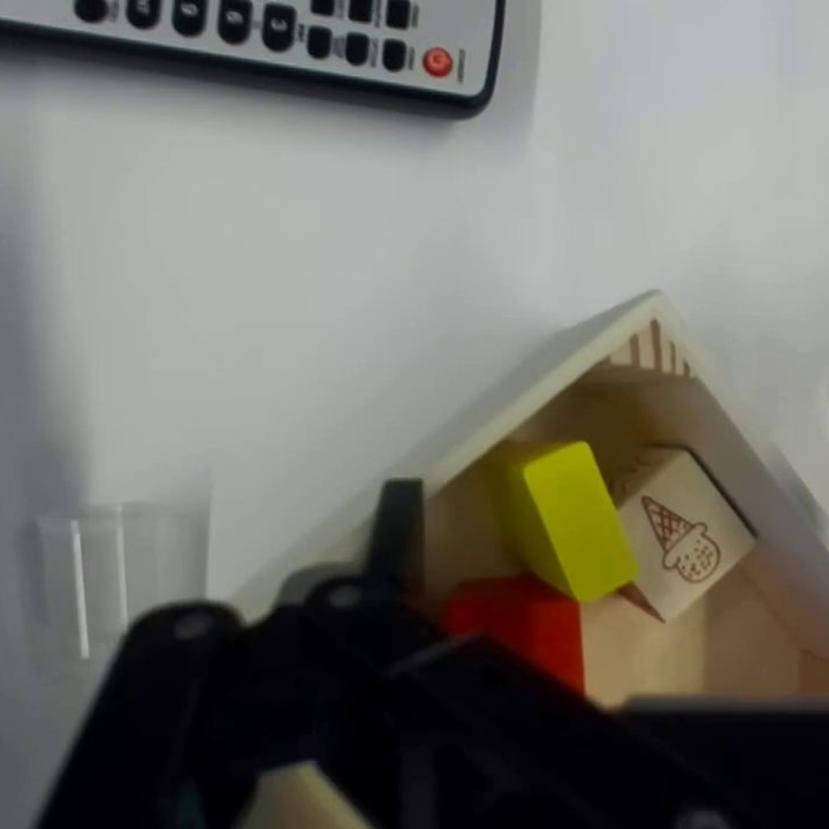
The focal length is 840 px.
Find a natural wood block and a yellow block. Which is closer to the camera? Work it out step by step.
Natural wood block: at (691, 537), depth ~ 20.3 cm
Yellow block: at (557, 510), depth ~ 17.2 cm
Comparison: 17.2 < 20.3
Closer to the camera: yellow block
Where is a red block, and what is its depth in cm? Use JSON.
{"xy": [511, 608], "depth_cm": 19.7}
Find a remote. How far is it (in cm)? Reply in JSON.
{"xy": [404, 53], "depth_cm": 20.4}
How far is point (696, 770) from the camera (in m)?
0.076
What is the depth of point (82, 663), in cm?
20.7
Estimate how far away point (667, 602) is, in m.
0.201
